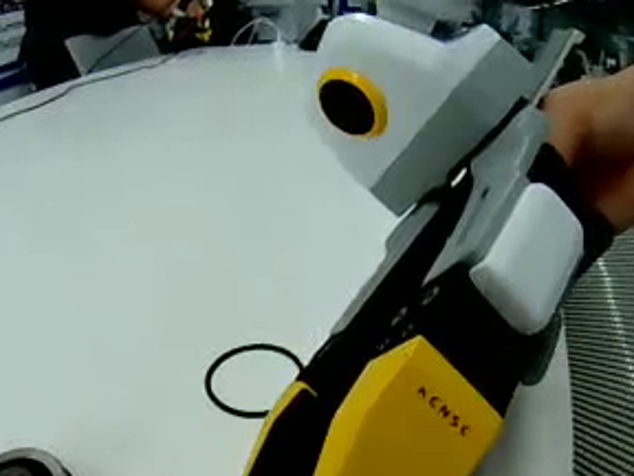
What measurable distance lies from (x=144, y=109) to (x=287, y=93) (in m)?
0.232

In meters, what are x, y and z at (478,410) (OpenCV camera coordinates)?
(0.032, 0.031, 0.082)

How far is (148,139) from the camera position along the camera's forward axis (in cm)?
52.9

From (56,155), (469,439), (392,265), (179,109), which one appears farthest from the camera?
(179,109)

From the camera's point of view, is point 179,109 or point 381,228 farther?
point 179,109

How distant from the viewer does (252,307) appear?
0.790 ft

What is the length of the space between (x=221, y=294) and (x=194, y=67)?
1033mm

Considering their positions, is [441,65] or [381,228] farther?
[381,228]

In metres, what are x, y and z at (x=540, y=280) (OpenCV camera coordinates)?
(0.048, 0.006, 0.093)

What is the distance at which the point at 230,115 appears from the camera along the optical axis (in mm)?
618

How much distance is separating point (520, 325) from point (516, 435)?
0.115 meters

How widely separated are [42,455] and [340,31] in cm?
18.0

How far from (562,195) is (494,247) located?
0.117 ft

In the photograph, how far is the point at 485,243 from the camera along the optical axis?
0.097 m

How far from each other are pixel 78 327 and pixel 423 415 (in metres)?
0.204

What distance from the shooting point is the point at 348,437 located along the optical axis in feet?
0.264

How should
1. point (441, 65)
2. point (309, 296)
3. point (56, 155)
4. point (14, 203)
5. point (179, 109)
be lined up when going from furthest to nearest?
point (179, 109) > point (56, 155) > point (14, 203) > point (309, 296) > point (441, 65)

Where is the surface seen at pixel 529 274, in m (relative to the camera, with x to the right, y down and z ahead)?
(0.046, 0.005, 0.093)

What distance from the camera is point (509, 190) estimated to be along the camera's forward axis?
0.342 ft

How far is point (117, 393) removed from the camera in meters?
0.182

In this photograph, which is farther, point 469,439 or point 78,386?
point 78,386

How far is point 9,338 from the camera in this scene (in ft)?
0.688

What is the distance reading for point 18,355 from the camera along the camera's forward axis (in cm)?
19.8
